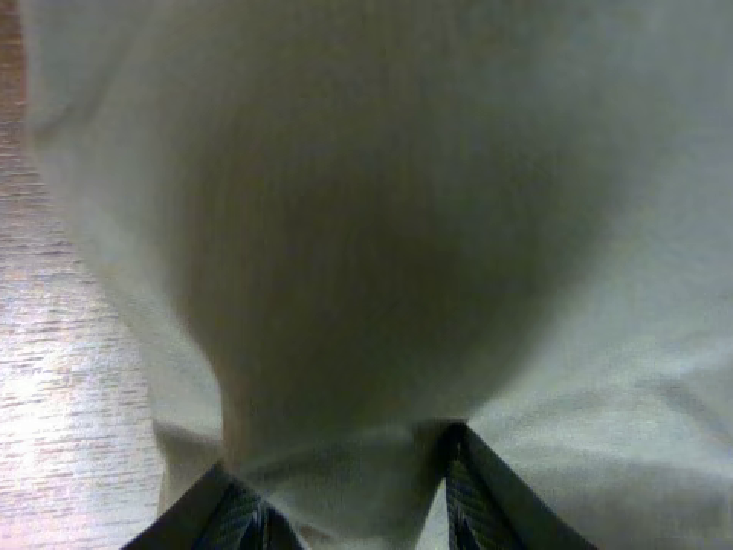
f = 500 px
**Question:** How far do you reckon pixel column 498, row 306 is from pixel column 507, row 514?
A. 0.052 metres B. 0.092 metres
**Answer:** A

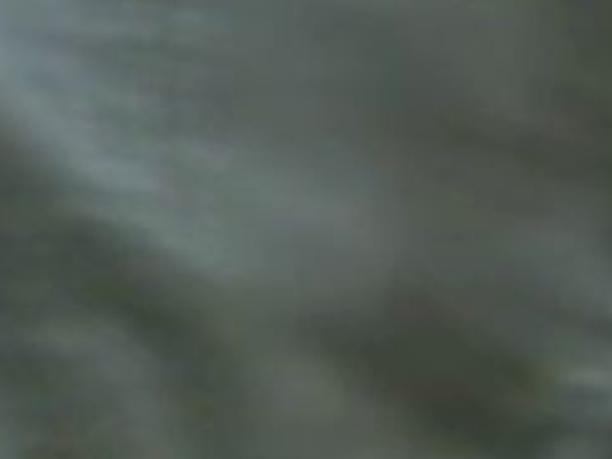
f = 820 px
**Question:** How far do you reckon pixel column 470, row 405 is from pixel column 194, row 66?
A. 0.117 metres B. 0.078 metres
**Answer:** B

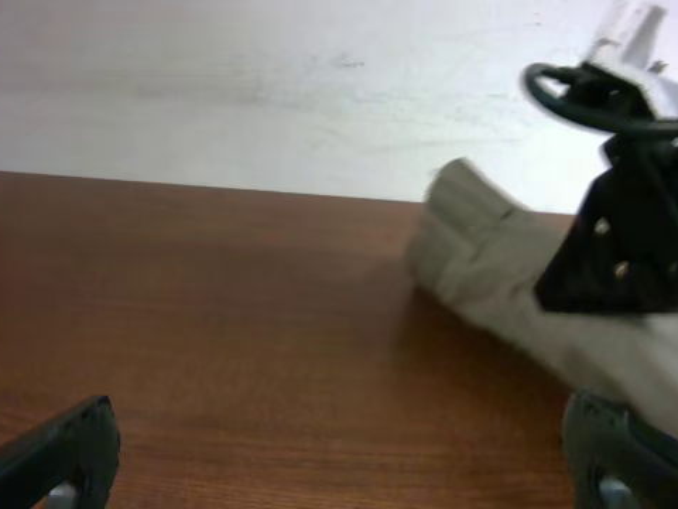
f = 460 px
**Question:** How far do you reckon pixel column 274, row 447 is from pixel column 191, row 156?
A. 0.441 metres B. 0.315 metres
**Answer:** A

